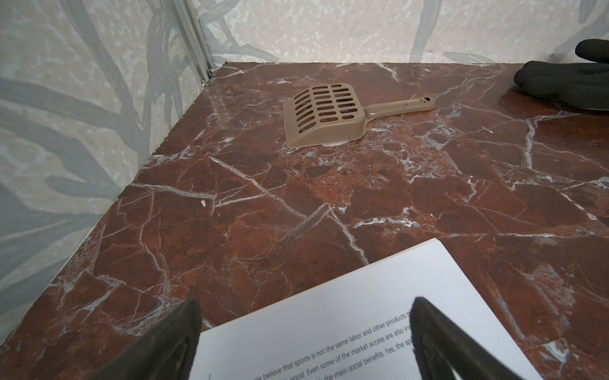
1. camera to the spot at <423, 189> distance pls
205 millimeters
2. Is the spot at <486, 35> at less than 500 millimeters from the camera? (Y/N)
Y
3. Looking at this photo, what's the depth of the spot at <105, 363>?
143 millimeters
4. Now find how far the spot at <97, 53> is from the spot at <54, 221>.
191 millimeters
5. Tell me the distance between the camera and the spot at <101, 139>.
270 millimeters
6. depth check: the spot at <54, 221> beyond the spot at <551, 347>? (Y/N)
Y
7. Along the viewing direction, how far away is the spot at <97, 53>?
258 millimeters
